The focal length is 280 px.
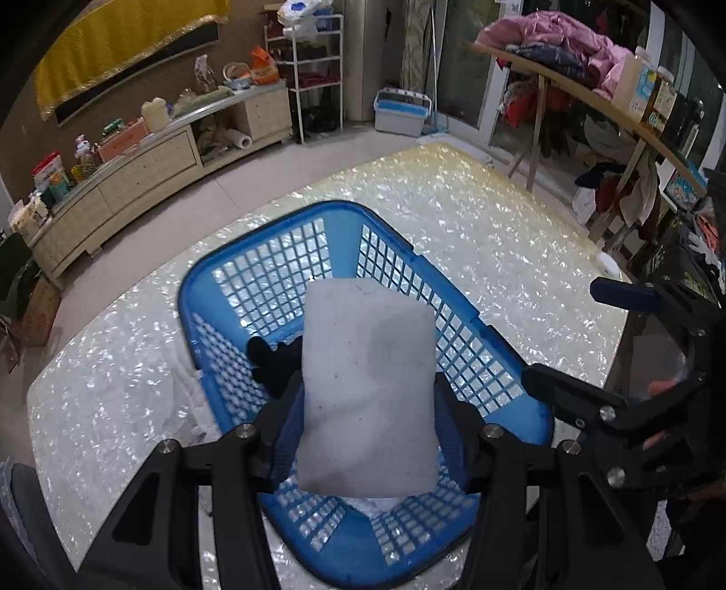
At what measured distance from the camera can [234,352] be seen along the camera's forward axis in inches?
9.48

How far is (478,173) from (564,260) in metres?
0.274

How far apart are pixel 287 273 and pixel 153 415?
0.828ft

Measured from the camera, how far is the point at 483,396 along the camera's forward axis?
0.203m

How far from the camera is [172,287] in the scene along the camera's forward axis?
0.352 metres

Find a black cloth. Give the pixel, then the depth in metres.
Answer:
[272, 363], 0.232 metres

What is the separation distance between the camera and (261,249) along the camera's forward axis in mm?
231

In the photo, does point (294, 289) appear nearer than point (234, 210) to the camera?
Yes

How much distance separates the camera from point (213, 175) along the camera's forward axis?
129.5 cm

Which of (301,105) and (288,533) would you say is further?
(301,105)

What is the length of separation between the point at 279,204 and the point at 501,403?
0.448 m

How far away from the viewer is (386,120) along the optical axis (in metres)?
1.515

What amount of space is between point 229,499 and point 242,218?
0.472m

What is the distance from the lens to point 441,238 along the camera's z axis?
41.5cm

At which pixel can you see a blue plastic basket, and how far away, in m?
(218, 272), 0.215 m

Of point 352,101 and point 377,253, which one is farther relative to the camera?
point 352,101

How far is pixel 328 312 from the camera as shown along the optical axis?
11.6 centimetres

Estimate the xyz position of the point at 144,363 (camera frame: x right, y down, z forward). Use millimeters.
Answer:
(-305, 82, 284)

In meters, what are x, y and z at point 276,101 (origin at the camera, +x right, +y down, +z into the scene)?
(-0.520, -1.158, 1.221)
